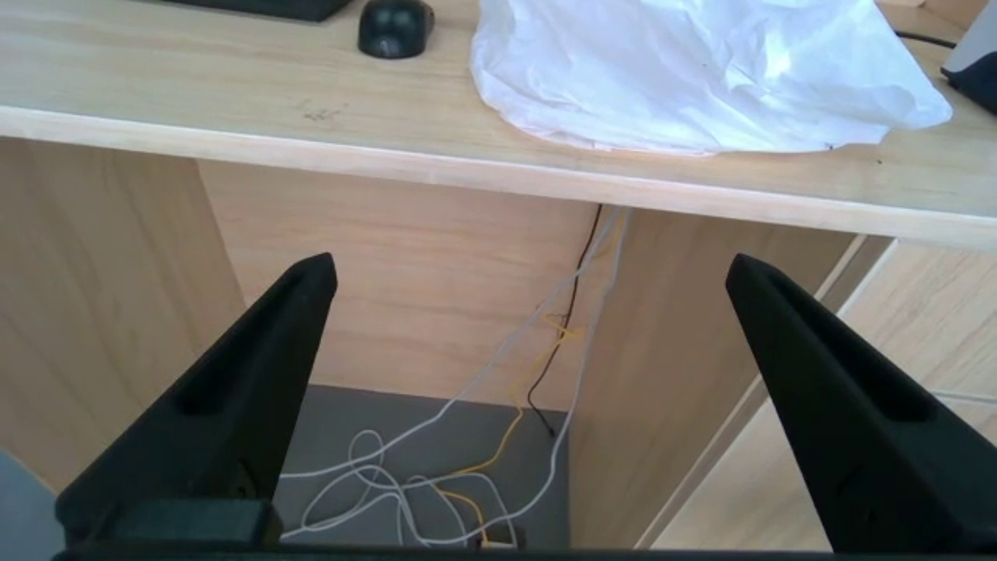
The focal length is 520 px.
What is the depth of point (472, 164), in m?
0.262
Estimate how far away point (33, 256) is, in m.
0.587
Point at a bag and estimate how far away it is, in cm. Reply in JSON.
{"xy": [703, 70], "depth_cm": 25.8}
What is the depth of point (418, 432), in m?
1.174
